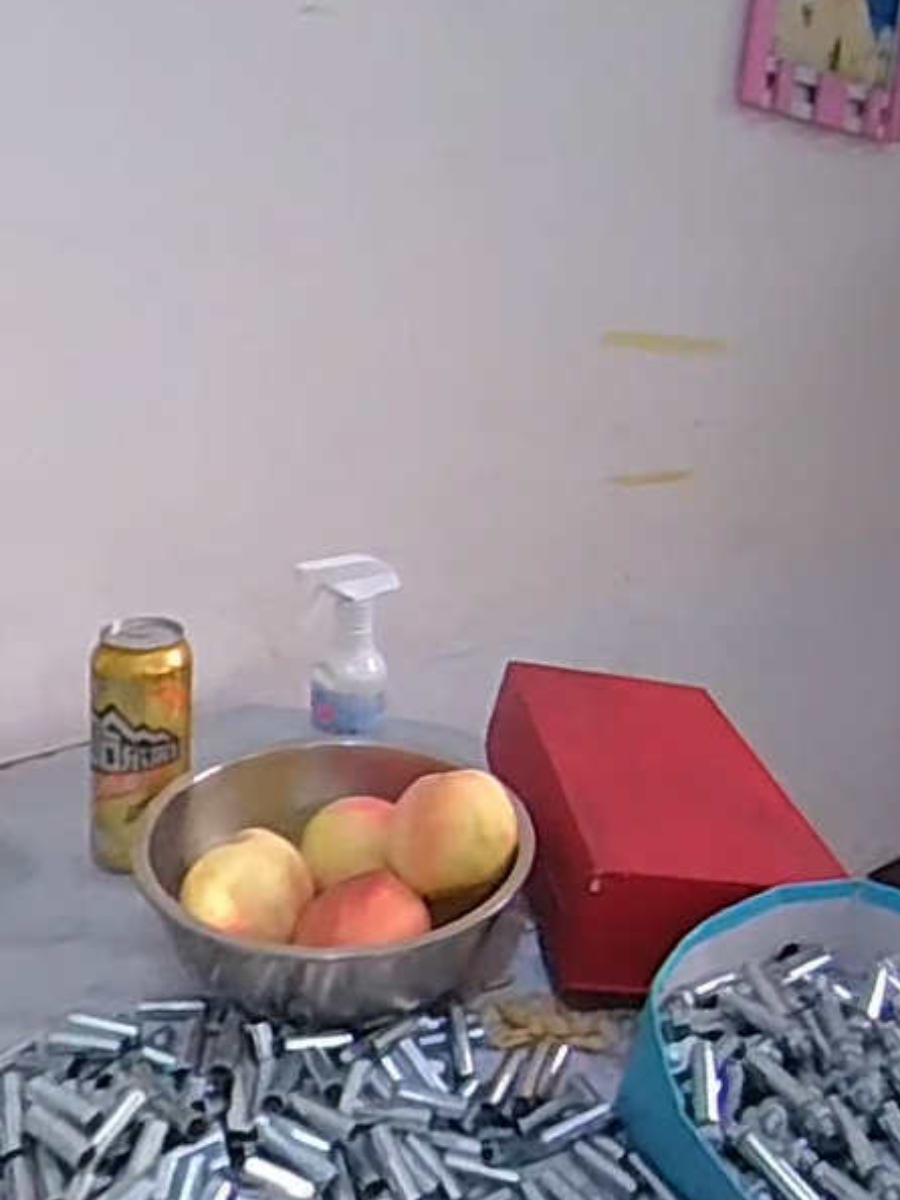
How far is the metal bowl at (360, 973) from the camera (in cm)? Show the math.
Edges: (134, 870), (532, 870)
Actual size ≈ 24.8 cm
Apparent size = 532 - 134 = 398 px
Focal length ≈ 1140 px
Distance = focal length × actual size / apparent size = 1140 × 24.8 / 398 = 71.0 cm
